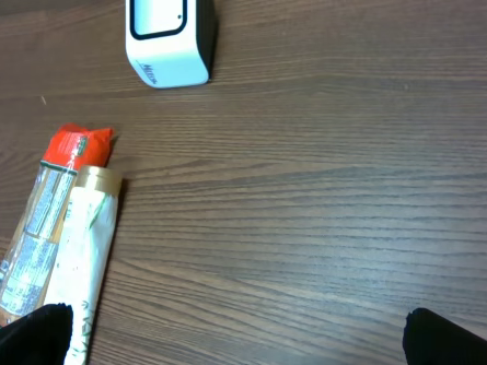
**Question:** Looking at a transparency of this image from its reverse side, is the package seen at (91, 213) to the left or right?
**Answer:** right

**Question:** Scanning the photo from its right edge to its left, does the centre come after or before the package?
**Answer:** before

